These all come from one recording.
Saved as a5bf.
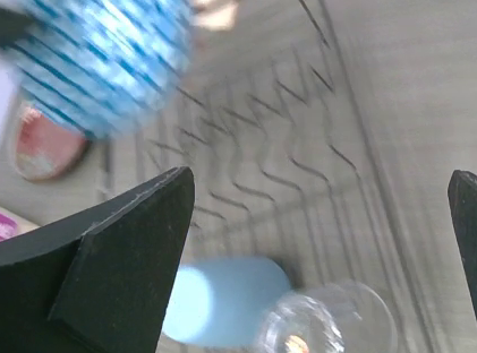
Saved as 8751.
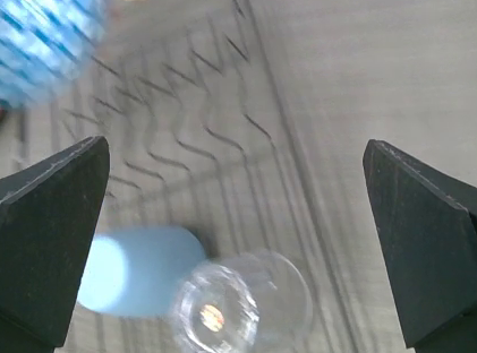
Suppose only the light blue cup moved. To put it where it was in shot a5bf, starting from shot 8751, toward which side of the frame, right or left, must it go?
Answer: Right
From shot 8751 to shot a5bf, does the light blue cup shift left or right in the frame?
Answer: Right
